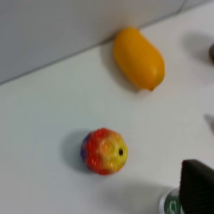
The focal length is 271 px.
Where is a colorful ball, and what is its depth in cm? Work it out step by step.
Position in the image: (103, 151)
Endpoints: (82, 159), (126, 144)
Size in the image = sqrt((126 - 82)^2 + (159 - 144)^2) = 46 px
Real size ≈ 6.5 cm
Distance from the camera = focal length * real size / size in the image = 271 * 6.5 / 46 = 38.3 cm
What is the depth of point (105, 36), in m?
0.485
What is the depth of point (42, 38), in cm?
39.5
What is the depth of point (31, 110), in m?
0.432
